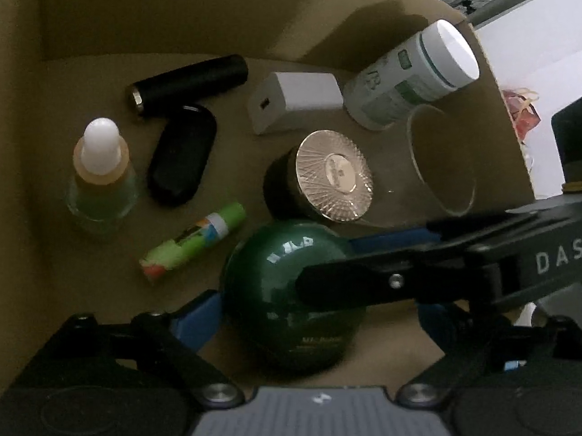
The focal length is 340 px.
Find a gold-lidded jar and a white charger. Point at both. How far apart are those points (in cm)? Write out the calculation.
Gold-lidded jar: at (333, 173), depth ~ 20.9 cm
White charger: at (295, 106), depth ~ 21.1 cm
Difference in the image plane ~ 5.1 cm
Depth difference = 21.1 - 20.9 = 0.2 cm
Distance = sqrt(difference in the image plane**2 + depth difference**2) = sqrt(5.1**2 + 0.2**2) = 5.1 cm
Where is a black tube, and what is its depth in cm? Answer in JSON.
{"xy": [190, 84], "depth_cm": 19.4}
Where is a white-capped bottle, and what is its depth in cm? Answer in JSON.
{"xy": [412, 75], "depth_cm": 24.3}
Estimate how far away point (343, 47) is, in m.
0.263
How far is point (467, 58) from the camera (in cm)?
22.2
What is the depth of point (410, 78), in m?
0.246
